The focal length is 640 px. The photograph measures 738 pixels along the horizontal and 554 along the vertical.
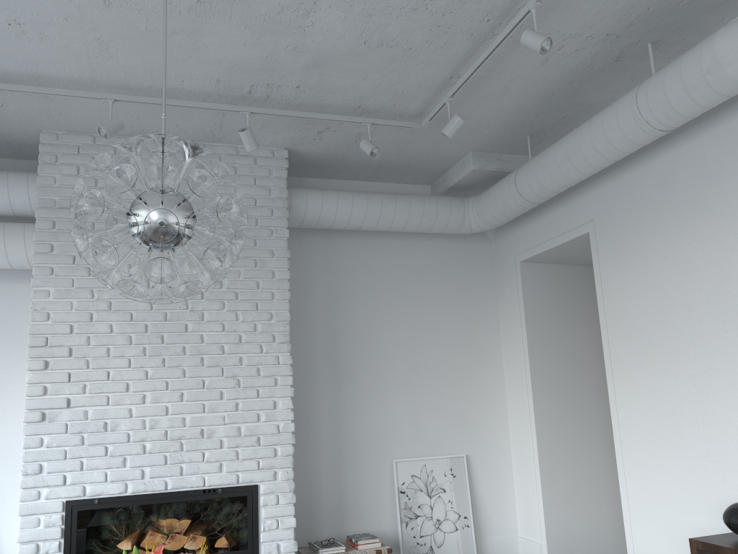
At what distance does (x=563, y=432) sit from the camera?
5197 millimetres

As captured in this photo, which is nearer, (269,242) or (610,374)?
(610,374)

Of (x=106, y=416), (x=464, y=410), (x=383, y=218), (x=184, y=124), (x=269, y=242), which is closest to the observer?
(x=106, y=416)

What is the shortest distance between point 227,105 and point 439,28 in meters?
1.40

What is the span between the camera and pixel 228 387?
428cm

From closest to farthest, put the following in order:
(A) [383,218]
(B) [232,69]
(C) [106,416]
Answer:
(B) [232,69], (C) [106,416], (A) [383,218]

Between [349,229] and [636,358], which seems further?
[349,229]

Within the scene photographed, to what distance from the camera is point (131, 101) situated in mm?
3784

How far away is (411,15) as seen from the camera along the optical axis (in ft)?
10.5

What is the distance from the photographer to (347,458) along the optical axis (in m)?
5.02

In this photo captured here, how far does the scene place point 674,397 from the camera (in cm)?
373

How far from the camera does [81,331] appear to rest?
407cm

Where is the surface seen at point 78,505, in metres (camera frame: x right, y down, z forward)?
(-1.76, 1.38, 3.88)

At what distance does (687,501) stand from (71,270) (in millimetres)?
3986

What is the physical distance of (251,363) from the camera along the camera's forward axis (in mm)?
4357

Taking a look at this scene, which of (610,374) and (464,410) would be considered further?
(464,410)

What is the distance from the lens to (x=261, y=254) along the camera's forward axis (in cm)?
453

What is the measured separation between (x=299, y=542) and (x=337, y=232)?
244cm

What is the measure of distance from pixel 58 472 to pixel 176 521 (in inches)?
30.4

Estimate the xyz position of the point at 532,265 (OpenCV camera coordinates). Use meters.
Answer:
(1.39, -0.09, 5.43)

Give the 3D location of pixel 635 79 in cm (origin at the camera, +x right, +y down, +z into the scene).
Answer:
(166, -123, 398)

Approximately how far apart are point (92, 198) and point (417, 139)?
3173 mm

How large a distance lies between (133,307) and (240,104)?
1.49m
